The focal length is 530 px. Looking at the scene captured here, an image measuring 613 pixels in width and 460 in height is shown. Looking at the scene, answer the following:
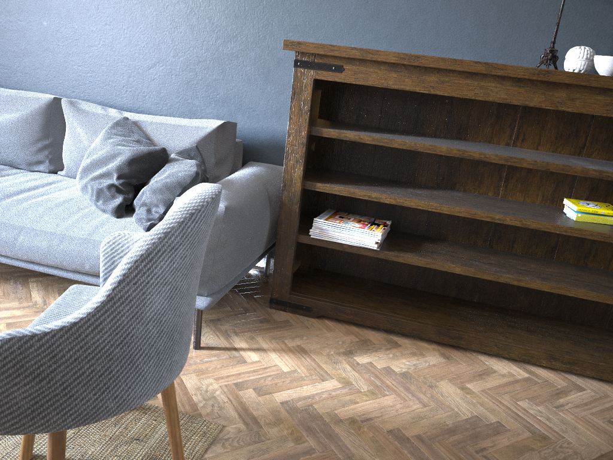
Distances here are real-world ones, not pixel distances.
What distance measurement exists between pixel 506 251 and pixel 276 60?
1.41m

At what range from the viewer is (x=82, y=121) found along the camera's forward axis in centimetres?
251

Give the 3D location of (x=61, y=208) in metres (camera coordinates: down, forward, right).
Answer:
(-0.12, 2.19, -1.01)

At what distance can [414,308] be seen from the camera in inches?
95.7

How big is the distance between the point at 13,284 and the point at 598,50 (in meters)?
2.72

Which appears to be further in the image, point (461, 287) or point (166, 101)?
point (166, 101)

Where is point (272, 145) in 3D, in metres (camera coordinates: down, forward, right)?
(-0.47, 2.68, -0.17)

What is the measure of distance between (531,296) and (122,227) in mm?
1857

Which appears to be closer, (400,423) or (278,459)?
(278,459)

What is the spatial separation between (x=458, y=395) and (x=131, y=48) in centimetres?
227

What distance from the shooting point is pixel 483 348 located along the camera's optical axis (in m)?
2.24

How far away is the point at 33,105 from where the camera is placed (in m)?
2.59

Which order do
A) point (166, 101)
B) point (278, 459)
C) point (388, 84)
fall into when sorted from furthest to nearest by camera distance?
point (166, 101) > point (388, 84) > point (278, 459)

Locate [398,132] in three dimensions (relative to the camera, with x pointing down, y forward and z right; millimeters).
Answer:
(-472, 2367, 413)

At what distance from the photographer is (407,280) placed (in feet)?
8.67

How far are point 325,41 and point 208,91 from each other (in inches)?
25.4

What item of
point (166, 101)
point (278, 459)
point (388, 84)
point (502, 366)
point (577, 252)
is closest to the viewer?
point (278, 459)

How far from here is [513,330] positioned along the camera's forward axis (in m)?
2.33

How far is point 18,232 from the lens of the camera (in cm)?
207

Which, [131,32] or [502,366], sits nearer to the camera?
[502,366]

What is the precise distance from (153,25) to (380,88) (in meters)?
1.20

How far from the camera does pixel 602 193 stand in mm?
2300

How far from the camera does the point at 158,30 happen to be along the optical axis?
2666 mm
